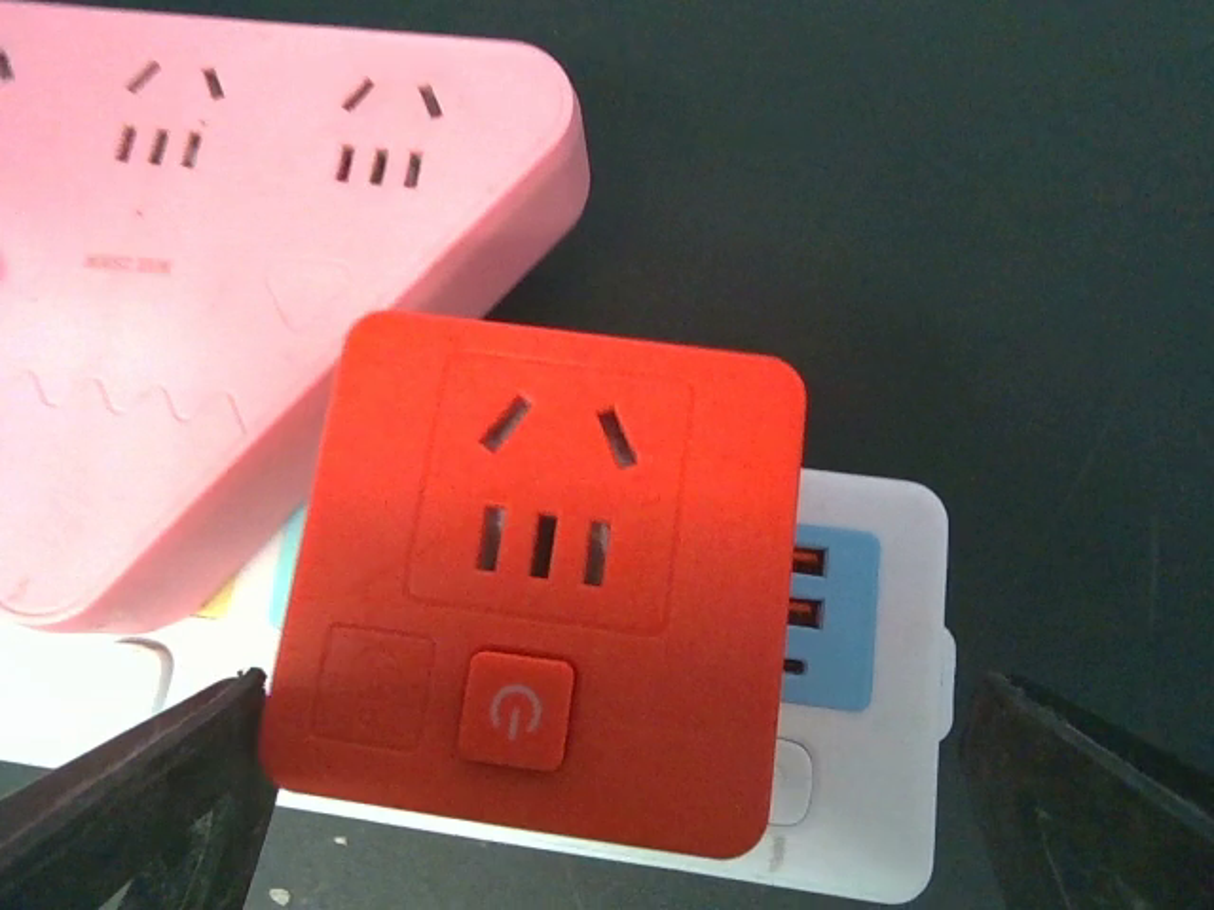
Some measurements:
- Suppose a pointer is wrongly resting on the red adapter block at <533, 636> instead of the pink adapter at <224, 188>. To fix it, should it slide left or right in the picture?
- left
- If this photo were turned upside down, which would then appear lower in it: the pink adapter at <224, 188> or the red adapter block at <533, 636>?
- the pink adapter
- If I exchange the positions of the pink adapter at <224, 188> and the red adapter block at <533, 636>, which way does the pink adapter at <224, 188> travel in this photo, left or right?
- right
